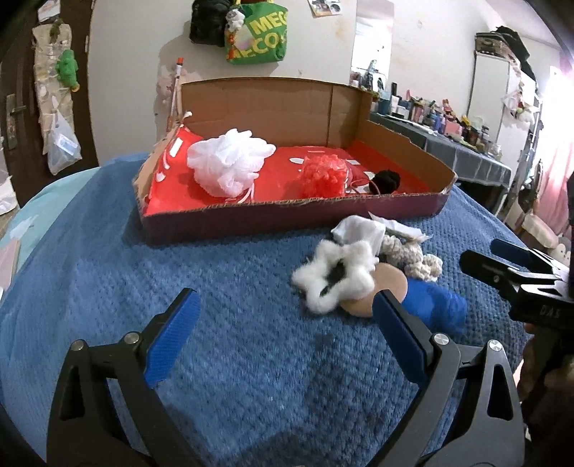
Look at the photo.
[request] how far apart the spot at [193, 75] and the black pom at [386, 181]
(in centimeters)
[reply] Around 126.8 cm.
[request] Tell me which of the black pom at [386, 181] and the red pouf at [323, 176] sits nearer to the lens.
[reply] The red pouf, I think.
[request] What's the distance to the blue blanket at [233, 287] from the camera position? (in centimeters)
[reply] Roughly 15.8 cm from the viewpoint.
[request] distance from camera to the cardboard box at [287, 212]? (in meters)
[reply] It's 0.187 m away.
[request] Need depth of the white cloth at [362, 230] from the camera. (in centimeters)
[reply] It's roughly 17.5 cm from the lens.
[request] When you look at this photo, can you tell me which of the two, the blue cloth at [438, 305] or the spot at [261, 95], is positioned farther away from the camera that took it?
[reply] That's the spot at [261, 95].
